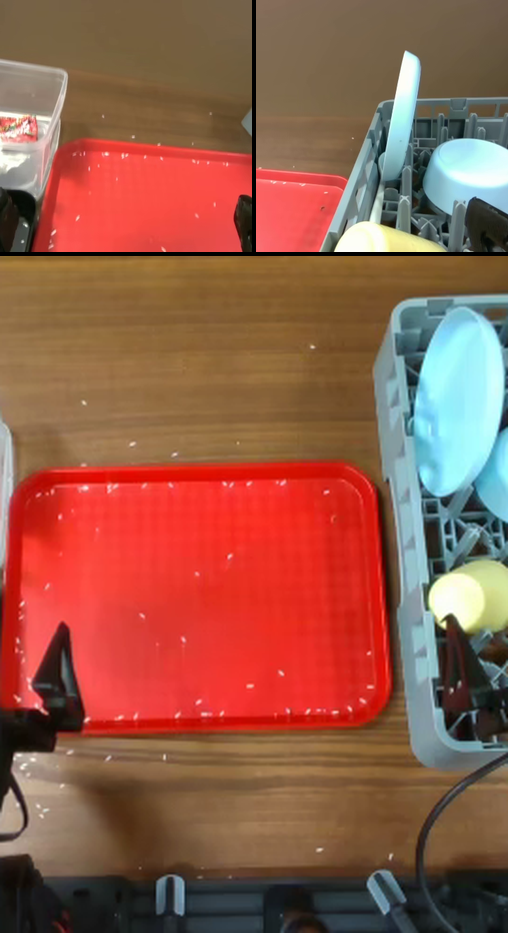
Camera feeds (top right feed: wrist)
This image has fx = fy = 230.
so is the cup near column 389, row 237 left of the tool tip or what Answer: Nope.
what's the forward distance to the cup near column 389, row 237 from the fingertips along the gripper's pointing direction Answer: 4.1 centimetres.
